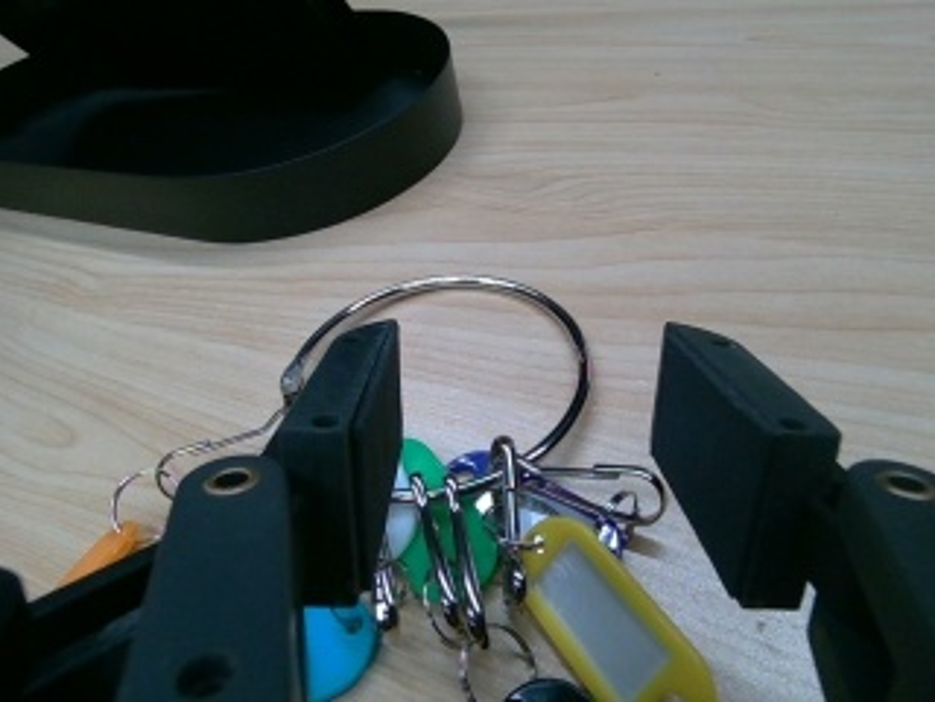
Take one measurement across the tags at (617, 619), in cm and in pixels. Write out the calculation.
Real size ≈ 2.0 cm
Opposite edges: (566, 665), (648, 593)
Size in the image = √((648 − 566)² + (665 − 593)²) = 109 px
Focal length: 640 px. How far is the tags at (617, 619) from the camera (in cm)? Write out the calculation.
Distance from the camera = focal length × real size ÷ size in the image = 640 × 2.0 ÷ 109 = 11.7 cm
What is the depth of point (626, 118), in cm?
27.0
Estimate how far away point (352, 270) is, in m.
0.226
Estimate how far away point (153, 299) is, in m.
0.233
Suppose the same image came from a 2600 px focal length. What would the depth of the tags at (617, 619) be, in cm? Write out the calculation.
Distance from the camera = focal length × real size ÷ size in the image = 2600 × 2.0 ÷ 109 = 47.7 cm
